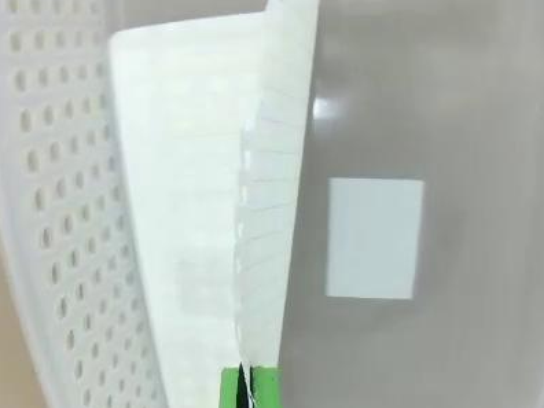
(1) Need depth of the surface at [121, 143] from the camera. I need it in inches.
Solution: ~7.6 in
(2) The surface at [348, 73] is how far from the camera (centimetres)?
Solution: ~17.6 cm
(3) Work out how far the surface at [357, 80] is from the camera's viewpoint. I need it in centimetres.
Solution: ~17.6 cm
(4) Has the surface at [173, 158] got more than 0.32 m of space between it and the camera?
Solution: No
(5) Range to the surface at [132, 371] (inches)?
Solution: ~7.6 in
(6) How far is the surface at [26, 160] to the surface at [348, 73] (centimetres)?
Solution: ~11.2 cm
